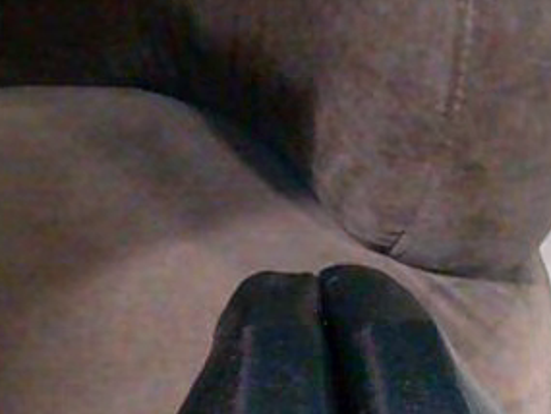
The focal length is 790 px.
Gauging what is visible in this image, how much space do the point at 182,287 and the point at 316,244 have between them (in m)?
0.078

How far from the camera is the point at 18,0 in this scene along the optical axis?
53.1cm

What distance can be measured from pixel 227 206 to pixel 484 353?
0.544 feet

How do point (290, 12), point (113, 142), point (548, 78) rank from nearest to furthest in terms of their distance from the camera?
point (548, 78)
point (290, 12)
point (113, 142)

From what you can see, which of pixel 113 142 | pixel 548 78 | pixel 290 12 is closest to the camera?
pixel 548 78

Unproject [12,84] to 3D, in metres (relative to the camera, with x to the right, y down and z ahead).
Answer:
(-0.194, -0.091, 0.571)

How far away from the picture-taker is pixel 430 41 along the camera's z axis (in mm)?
345

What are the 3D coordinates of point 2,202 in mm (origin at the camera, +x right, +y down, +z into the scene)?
(-167, -3, 474)

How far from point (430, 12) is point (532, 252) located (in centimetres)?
14.6

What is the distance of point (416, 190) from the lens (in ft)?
1.268

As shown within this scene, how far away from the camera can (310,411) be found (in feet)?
0.211

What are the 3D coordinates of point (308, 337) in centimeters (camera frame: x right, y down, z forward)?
(0.3, 1.2, 7.4)

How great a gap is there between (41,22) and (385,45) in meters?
0.286

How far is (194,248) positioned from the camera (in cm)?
43.5

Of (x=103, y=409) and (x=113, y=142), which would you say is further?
(x=113, y=142)

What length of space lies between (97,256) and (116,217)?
30 mm

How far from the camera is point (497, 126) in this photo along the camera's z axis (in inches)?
13.74

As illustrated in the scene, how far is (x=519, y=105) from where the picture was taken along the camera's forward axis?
342 millimetres

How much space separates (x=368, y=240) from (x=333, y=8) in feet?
0.422

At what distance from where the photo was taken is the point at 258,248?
432mm

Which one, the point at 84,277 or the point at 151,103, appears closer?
the point at 84,277

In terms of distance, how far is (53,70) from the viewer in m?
0.565
